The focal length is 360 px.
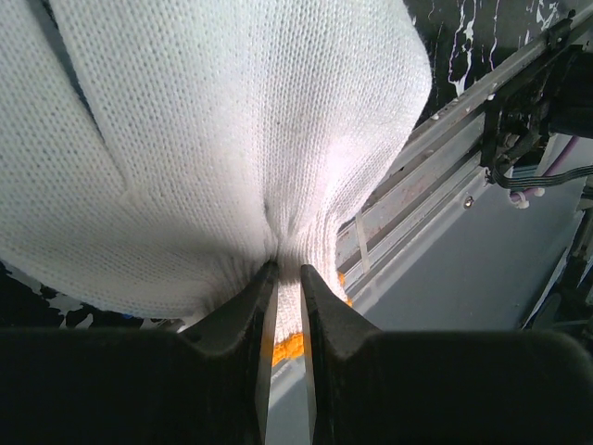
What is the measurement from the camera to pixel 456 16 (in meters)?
0.176

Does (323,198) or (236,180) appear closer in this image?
(236,180)

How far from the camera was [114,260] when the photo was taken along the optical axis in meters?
0.098

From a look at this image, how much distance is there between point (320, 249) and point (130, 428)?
4.54 inches

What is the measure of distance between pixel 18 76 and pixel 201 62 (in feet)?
0.122

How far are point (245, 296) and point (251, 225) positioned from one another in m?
0.024

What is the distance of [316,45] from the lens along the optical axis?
10.4 cm

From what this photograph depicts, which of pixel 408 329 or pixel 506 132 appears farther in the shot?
pixel 408 329

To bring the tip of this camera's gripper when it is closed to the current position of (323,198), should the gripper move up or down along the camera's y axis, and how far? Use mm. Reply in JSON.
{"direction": "up", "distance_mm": 28}

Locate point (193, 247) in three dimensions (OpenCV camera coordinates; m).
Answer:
(-0.029, 0.007, 0.111)

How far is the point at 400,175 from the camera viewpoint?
0.199 meters

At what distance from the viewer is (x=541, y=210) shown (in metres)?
0.435

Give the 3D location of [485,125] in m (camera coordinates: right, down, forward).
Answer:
(0.135, -0.069, 0.246)

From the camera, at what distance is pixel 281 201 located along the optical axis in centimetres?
12.4

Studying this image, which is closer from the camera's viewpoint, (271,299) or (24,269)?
(24,269)

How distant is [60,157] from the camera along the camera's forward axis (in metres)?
0.078

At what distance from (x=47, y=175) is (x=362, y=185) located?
10.0cm

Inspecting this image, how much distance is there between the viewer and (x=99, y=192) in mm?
85

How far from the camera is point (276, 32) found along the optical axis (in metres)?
0.099

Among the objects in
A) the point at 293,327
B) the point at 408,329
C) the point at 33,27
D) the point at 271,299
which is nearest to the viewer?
the point at 33,27

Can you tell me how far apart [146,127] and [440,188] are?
0.661ft

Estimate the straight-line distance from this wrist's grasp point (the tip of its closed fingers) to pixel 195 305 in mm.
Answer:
42

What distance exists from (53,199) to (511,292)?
1.821 feet

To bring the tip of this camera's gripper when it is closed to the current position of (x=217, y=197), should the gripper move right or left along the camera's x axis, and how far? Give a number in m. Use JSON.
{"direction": "left", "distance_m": 0.020}

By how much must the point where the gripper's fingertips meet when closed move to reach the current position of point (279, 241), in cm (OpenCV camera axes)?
(-0.3, -1.3, -1.4)

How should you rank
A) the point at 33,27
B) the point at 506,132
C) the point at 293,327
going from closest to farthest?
the point at 33,27 < the point at 293,327 < the point at 506,132

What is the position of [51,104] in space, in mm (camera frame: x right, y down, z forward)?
(-49, -25, 74)
